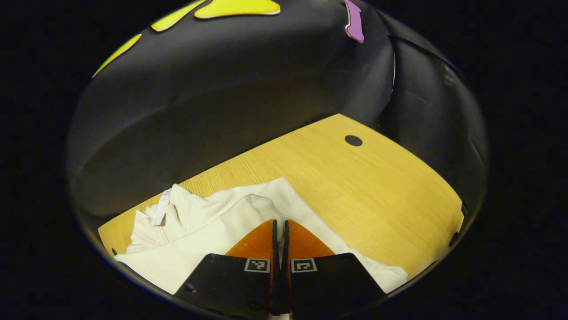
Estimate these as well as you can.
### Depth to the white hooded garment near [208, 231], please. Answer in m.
It's about 0.153 m away.

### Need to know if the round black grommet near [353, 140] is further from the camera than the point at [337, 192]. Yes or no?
Yes.

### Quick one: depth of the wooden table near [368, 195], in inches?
Close to 8.8 in.

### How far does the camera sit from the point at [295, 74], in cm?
About 25.9 cm.

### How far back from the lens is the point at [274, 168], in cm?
Close to 26.8 cm.

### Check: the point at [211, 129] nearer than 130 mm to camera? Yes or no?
No.

